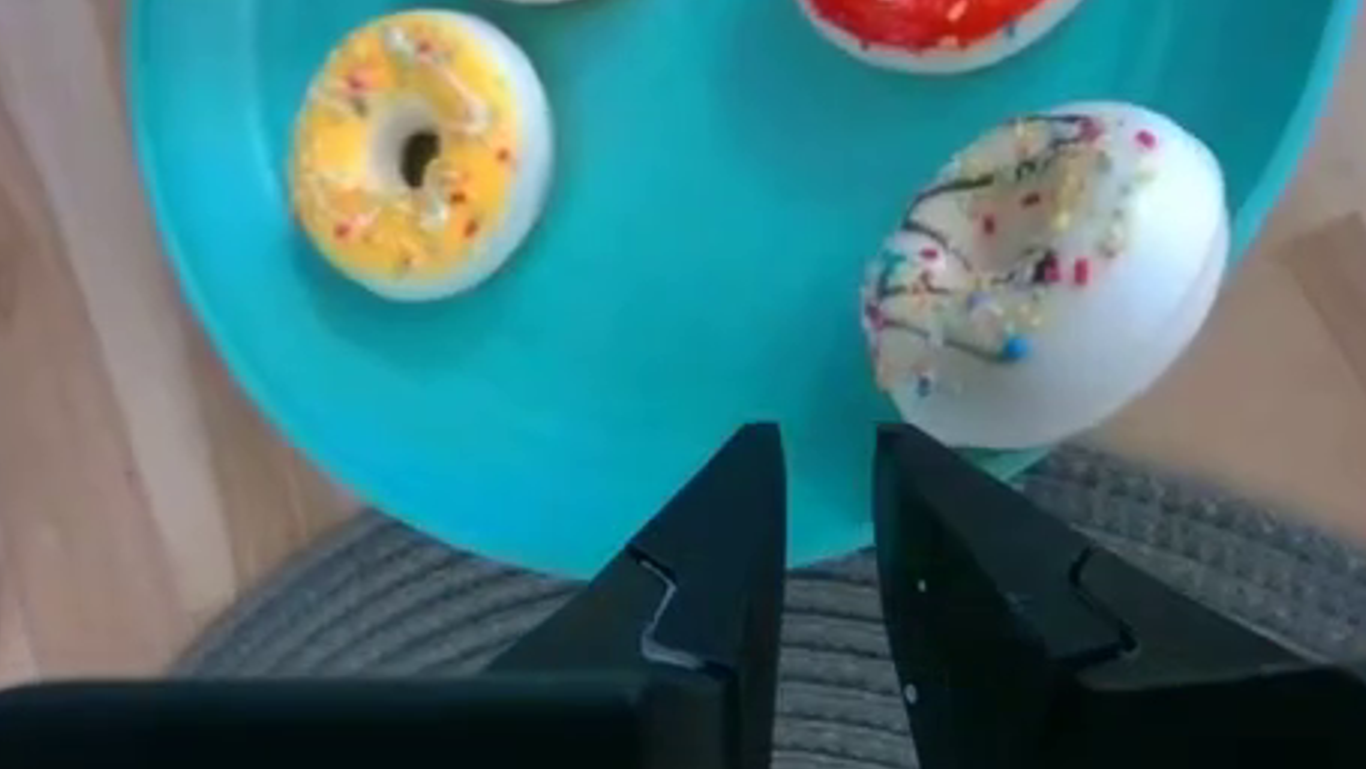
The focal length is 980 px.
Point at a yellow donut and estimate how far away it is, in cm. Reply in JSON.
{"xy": [418, 160], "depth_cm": 16.9}
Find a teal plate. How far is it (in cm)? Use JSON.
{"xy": [520, 407], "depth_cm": 16.7}
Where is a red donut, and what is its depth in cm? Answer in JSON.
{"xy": [932, 4], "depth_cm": 13.7}
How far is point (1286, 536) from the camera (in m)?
0.14
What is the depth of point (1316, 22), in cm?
12.6
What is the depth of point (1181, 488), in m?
0.14
